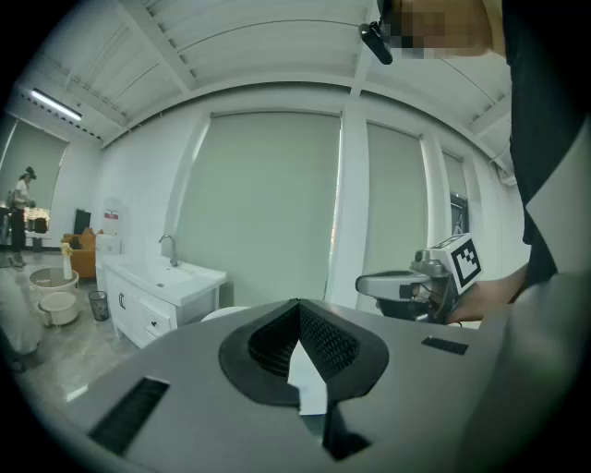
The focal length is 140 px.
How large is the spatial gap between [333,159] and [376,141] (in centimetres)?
54.9

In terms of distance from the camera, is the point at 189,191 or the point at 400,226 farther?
the point at 189,191

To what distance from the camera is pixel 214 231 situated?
122.1 centimetres

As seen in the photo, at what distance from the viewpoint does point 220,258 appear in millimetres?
1197

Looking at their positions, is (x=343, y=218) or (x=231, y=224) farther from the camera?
(x=231, y=224)

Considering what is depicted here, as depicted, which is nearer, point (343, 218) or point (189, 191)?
point (343, 218)

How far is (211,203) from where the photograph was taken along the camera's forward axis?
1247 mm

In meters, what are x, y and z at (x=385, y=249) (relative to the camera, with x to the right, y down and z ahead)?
(0.822, 0.157, 1.153)

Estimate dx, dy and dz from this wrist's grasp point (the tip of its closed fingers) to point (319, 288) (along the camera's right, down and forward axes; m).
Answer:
(0.191, 0.434, 1.048)

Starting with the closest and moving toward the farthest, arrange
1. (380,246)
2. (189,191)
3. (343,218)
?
(343,218) → (380,246) → (189,191)

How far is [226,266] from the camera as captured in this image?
3.900ft

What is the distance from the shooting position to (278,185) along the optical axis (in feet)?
4.08

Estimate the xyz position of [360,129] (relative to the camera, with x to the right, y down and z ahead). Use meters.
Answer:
(0.603, -0.969, 1.065)

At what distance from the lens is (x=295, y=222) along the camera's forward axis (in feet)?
3.97

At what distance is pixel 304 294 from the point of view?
3.792 ft

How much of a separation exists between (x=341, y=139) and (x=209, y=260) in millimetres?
1793

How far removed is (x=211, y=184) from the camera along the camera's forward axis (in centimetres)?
126.7

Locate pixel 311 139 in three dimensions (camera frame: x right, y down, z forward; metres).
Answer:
(0.158, -0.957, 1.275)

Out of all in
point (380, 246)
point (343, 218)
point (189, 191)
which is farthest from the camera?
point (189, 191)

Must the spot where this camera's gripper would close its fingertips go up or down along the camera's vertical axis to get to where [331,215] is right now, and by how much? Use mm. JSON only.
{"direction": "up", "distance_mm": 206}

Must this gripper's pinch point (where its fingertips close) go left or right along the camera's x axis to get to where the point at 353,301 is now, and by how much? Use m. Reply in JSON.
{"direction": "right", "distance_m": 0.438}

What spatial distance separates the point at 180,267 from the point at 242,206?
0.79 meters

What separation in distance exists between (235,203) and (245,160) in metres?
0.47

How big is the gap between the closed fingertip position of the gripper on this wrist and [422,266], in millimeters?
211

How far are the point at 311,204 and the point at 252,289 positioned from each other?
92.7 centimetres

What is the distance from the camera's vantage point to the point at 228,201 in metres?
1.24

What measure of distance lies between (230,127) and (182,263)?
1566mm
